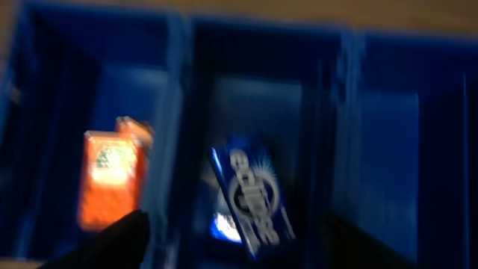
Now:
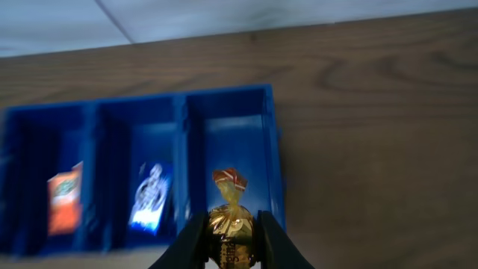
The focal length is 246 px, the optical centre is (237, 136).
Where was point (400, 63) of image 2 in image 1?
out of view
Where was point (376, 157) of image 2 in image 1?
out of view
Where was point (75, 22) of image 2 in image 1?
out of view
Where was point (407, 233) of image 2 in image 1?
out of view
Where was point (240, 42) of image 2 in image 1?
out of view
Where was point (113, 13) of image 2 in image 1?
out of view
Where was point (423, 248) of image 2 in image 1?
out of view
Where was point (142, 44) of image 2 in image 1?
out of view
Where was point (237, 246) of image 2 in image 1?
moved
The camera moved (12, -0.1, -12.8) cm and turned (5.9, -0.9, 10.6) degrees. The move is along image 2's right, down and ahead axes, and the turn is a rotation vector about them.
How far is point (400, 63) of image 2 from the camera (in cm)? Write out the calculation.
Match in image 1: out of view, so can't triangulate
Estimated depth ≈ 35.9 cm
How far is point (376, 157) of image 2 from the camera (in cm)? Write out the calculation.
Match in image 1: out of view, so can't triangulate
Estimated depth ≈ 32.8 cm
